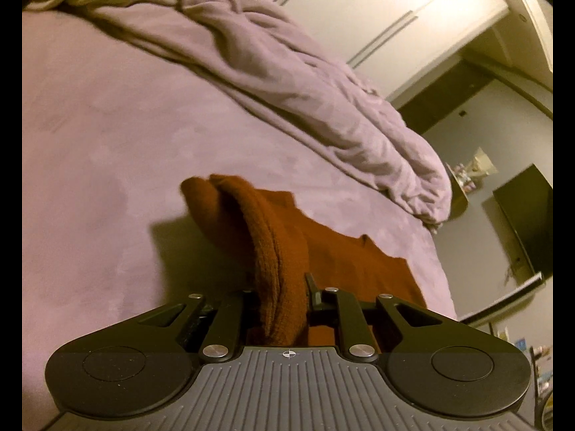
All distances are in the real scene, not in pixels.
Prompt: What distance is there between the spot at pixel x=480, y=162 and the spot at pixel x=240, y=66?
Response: It's about 229 cm.

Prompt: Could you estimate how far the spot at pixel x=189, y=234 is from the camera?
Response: Maybe 22 cm.

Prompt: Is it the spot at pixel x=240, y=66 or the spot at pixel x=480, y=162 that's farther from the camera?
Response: The spot at pixel x=480, y=162, it's more distant.

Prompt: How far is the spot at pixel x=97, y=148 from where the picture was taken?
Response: I'd say 19 cm.

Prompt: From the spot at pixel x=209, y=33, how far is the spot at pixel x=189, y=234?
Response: The distance is about 41 cm.

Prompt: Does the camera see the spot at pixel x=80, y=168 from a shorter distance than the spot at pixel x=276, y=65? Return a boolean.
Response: true

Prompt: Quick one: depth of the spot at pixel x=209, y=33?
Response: Depth: 37 cm.

